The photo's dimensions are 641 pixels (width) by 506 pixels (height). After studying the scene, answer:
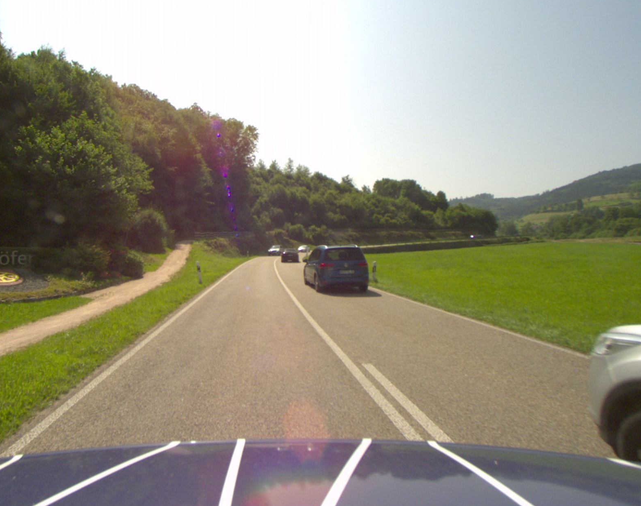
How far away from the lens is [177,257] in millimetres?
30045

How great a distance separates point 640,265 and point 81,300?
35005 millimetres

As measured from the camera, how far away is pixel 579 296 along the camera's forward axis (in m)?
16.5

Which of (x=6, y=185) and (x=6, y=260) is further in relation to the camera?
(x=6, y=185)

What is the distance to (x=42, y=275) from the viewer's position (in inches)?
524

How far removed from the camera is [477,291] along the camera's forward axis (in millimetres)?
18069

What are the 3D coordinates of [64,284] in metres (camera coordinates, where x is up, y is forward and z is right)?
(-1.24, 12.64, -9.95)

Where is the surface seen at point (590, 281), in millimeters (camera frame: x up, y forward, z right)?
(-1405, 21479, 12684)

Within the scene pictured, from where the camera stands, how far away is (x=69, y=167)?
701 inches

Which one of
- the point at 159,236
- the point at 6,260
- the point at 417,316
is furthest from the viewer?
the point at 159,236

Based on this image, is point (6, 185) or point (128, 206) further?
point (128, 206)

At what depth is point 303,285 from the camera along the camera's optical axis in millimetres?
16700

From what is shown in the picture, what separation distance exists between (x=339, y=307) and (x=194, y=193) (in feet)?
159

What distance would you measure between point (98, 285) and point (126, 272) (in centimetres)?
358

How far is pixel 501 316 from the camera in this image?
1052 centimetres

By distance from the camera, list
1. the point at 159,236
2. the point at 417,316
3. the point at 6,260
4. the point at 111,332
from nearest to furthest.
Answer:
the point at 111,332 < the point at 417,316 < the point at 6,260 < the point at 159,236

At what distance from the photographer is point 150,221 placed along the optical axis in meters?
31.8

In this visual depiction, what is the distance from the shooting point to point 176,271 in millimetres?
22208

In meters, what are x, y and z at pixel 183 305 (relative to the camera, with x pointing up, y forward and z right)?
(-1.59, 10.66, -4.23)

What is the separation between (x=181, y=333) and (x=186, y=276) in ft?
45.4

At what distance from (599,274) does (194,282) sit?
22.4m

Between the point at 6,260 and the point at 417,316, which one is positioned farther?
the point at 6,260

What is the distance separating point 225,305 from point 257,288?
441 centimetres
